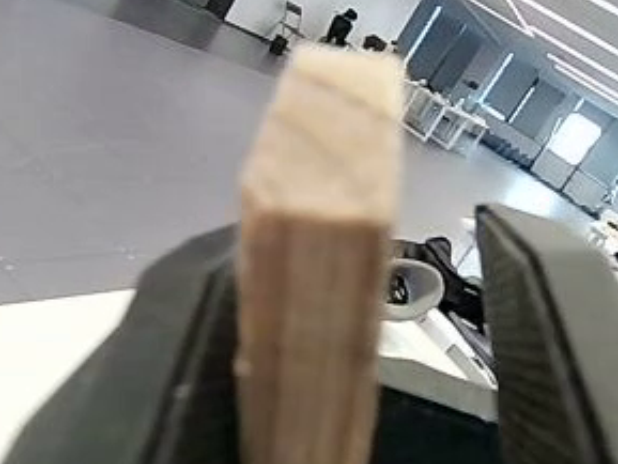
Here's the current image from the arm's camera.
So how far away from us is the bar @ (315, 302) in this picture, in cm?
roughly 7.3 cm
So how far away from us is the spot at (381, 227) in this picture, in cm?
roughly 6.9 cm
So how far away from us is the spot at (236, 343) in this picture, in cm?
roughly 7.5 cm
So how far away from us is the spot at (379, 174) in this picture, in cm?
roughly 7.1 cm
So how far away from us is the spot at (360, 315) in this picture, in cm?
roughly 7.4 cm
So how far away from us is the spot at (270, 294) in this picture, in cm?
roughly 7.3 cm
